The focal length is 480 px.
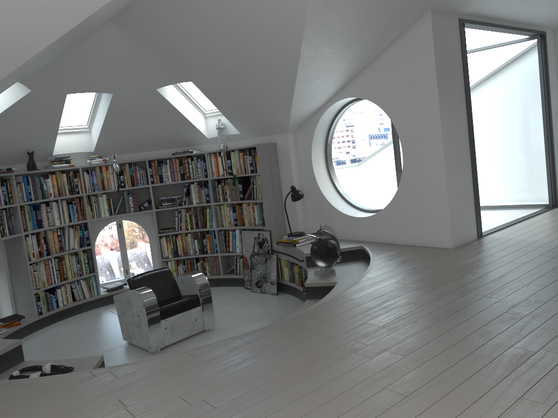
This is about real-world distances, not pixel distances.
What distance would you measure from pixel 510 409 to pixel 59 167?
621 centimetres

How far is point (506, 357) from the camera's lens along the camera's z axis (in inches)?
99.9

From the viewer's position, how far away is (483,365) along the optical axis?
248 cm

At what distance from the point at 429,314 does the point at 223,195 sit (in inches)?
172

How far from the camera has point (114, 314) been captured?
257 inches

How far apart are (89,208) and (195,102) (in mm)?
2164

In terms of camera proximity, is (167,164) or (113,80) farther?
(167,164)

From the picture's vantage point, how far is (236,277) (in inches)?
283

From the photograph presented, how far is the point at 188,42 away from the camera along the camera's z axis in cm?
518

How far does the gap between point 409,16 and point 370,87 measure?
0.95 meters

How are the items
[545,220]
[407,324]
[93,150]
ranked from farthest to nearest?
1. [93,150]
2. [545,220]
3. [407,324]

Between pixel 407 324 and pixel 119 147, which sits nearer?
pixel 407 324

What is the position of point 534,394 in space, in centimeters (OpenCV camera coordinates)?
(114, 90, 216)

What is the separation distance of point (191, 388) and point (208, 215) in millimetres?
4763

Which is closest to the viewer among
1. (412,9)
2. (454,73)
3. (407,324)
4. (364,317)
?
(407,324)

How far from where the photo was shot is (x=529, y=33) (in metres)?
6.29

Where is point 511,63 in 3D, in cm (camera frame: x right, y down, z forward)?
(1258, -706, 2608)

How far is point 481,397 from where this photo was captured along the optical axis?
7.19 ft

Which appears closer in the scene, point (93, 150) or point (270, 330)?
point (270, 330)

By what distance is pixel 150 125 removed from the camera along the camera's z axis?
698cm

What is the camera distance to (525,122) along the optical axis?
26073 mm

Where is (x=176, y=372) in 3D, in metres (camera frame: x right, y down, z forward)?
(-0.61, 1.05, 2.85)

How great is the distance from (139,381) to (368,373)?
131 cm
